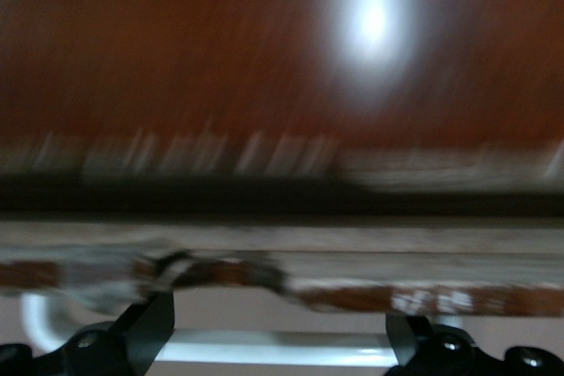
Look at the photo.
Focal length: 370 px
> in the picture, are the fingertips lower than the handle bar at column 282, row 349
No.
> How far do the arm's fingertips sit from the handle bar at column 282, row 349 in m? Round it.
Around 0.02 metres to the handle bar at column 282, row 349.
